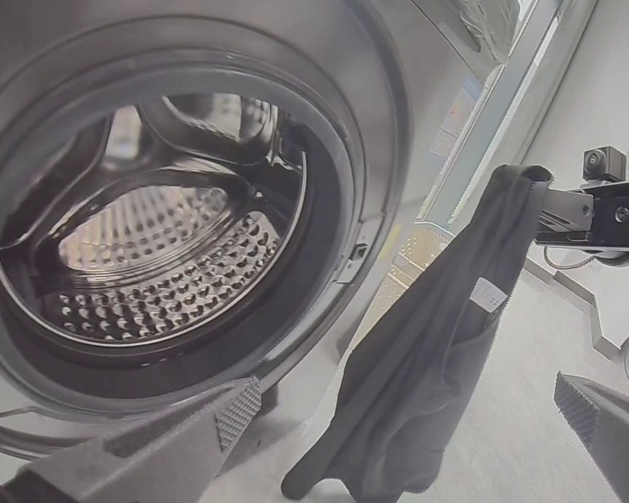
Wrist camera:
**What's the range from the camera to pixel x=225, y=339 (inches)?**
The camera sees pixel x=225, y=339 at a depth of 15.0 inches.

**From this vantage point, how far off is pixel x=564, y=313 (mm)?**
In this image, the depth of pixel x=564, y=313 is roughly 1655 millimetres.

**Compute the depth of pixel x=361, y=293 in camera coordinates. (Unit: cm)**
From where the picture was taken, pixel x=361, y=293 is about 44.9 centimetres away.

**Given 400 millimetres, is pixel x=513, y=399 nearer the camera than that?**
nope

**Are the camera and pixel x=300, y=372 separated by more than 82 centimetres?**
nope

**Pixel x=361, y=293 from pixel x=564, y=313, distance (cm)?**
The straight-line distance between pixel x=361, y=293 and pixel x=564, y=313 is 200.9 centimetres.

